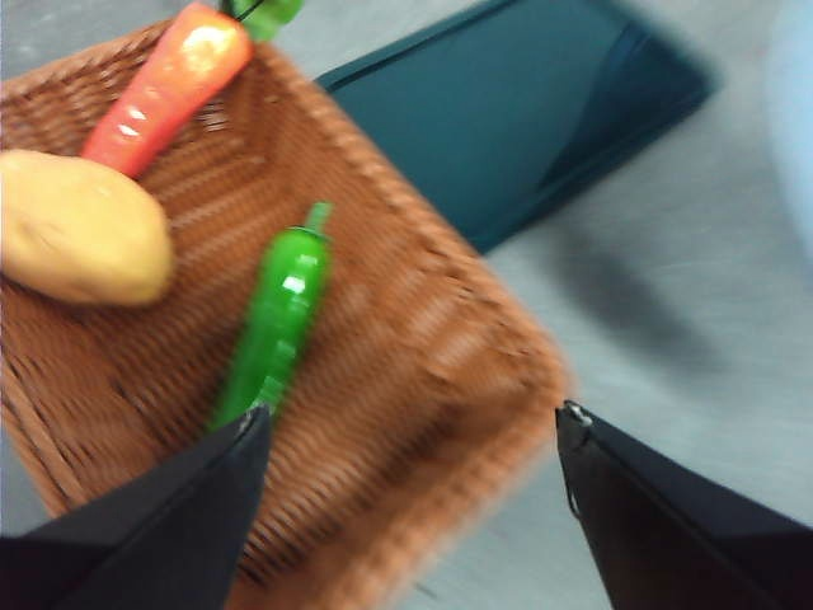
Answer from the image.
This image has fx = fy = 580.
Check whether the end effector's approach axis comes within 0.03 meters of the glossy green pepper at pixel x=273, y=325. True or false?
False.
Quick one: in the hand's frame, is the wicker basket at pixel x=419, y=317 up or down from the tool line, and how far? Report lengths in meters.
Down by 0.04 meters.
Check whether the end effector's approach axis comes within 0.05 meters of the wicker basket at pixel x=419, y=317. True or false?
True.
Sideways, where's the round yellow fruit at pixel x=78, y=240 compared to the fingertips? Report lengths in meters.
Left by 0.15 meters.
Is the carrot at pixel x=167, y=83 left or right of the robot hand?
Left.
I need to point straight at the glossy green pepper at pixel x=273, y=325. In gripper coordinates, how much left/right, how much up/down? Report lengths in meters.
Left by 0.07 meters, down by 0.03 meters.
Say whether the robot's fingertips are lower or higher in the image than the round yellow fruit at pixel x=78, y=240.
Lower.
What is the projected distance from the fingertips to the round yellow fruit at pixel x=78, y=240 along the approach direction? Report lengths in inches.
6 inches.
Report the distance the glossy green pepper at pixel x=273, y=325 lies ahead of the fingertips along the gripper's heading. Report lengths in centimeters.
15 centimeters.
